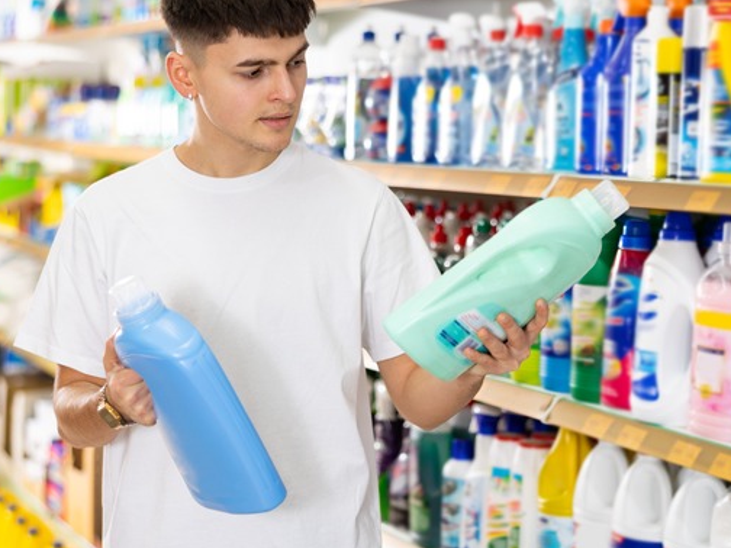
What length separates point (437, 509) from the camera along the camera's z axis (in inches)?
116

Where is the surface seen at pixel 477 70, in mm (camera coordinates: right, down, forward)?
(229, -415, 2825)

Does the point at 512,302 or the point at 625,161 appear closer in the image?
the point at 512,302

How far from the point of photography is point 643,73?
7.52 feet

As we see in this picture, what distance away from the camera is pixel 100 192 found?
1878 mm

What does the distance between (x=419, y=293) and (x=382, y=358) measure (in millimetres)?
193

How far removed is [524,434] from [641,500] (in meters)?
0.44

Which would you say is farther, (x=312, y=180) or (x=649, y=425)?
(x=649, y=425)

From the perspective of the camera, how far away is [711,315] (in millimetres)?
2156

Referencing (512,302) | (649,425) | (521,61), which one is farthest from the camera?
(521,61)

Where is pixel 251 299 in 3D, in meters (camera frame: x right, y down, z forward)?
(-0.15, 0.03, 1.81)

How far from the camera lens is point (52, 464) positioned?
4526 mm

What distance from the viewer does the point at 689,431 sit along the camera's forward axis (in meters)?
2.20

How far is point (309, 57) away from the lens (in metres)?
3.85

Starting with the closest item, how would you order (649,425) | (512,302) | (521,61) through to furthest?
(512,302) < (649,425) < (521,61)

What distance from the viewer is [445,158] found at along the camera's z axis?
2.85 meters

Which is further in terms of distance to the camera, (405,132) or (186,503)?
(405,132)

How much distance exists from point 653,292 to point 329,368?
695 mm

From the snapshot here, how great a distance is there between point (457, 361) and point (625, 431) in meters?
0.62

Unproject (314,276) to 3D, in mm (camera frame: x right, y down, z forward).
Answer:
(-68, 3, 1829)

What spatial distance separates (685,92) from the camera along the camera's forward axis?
2187 millimetres

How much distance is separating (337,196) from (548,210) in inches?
13.0

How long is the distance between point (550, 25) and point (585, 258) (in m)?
1.20
